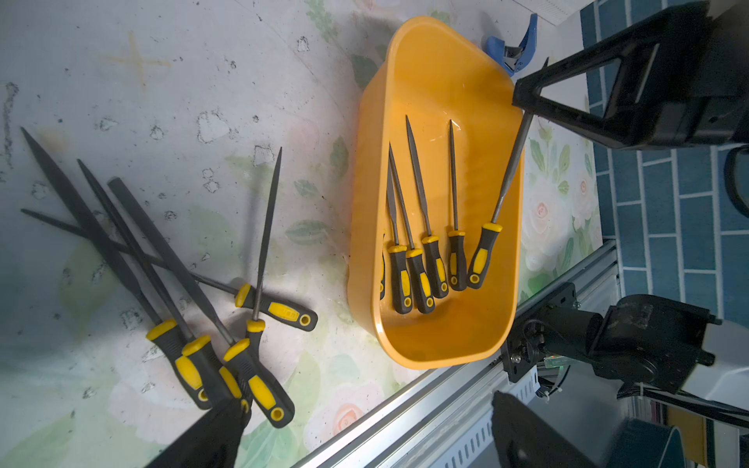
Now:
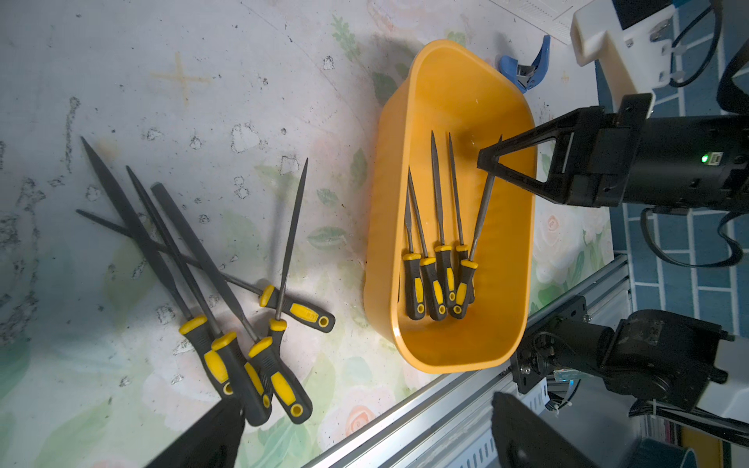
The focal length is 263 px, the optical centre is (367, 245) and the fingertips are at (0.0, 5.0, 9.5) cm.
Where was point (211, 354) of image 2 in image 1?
[182, 360]
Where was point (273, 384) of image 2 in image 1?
[251, 388]
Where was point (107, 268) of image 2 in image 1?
[62, 273]
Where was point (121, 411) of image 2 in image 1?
[86, 424]
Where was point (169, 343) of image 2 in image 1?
[136, 350]
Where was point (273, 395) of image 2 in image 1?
[252, 400]
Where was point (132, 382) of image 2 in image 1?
[97, 393]
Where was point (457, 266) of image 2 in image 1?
[446, 255]
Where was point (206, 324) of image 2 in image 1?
[176, 328]
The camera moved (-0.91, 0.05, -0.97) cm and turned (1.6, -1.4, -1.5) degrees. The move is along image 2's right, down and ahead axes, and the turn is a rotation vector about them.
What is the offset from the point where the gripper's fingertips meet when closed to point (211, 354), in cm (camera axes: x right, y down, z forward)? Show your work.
In image 1: (182, 360)
Lens distortion: small
With the camera's turn undone = (182, 360) rotated by (-1.6, 1.4, 1.5) degrees = (186, 362)
Parallax in x = 186 - 211 = -25 px
Pixels from centre = 186 - 367 = -181 px
Depth = (focal length × move right - pixels from centre × move ahead) / parallax = (263 × (-0.91) - (-181) × (-0.97)) / (-25) = (-239.33 - 175.57) / (-25) = -414.9 / (-25) = 16.6 cm
Right of the camera ≈ -9.9 cm
Down from the camera ≈ 6.4 cm
Offset = (right, down, depth) - fingertips = (-9.9, 6.4, 16.6) - (0.0, 5.0, 9.5) = (-9.9, 1.4, 7.1) cm
Between the fingers? no
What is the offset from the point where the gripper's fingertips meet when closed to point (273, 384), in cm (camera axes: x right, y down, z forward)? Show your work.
In image 1: (251, 388)
Lens distortion: small
With the camera's turn undone = (251, 388) rotated by (-1.6, 1.4, 1.5) degrees = (253, 393)
Parallax in x = 253 - 273 = -20 px
Pixels from centre = 253 - 367 = -114 px
Depth = (focal length × move right - pixels from centre × move ahead) / parallax = (263 × (-0.91) - (-114) × (-0.97)) / (-20) = (-239.33 - 110.58) / (-20) = -349.91 / (-20) = 17.5 cm
Right of the camera ≈ -6.3 cm
Down from the camera ≈ 8.6 cm
Offset = (right, down, depth) - fingertips = (-6.3, 8.6, 17.5) - (0.0, 5.0, 9.5) = (-6.3, 3.6, 8.0) cm
Between the fingers? no
